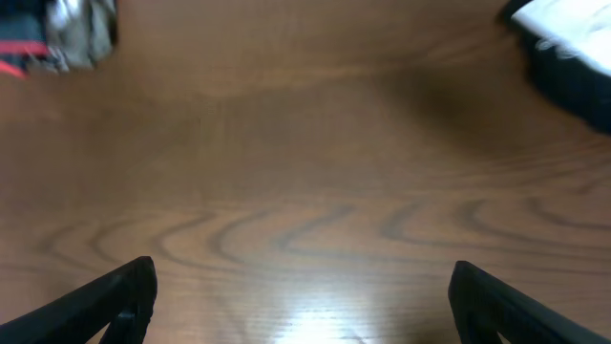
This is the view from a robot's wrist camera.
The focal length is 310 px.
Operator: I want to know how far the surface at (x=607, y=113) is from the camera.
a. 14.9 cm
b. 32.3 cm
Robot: b. 32.3 cm
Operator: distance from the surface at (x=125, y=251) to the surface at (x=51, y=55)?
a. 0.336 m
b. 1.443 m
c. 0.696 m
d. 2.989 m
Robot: a. 0.336 m
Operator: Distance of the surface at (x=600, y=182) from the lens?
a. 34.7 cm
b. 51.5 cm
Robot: a. 34.7 cm
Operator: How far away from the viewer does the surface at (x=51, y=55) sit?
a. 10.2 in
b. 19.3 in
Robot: b. 19.3 in
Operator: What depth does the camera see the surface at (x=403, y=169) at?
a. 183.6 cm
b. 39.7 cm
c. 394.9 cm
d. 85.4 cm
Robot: b. 39.7 cm
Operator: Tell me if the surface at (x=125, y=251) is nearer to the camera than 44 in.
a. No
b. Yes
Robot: b. Yes
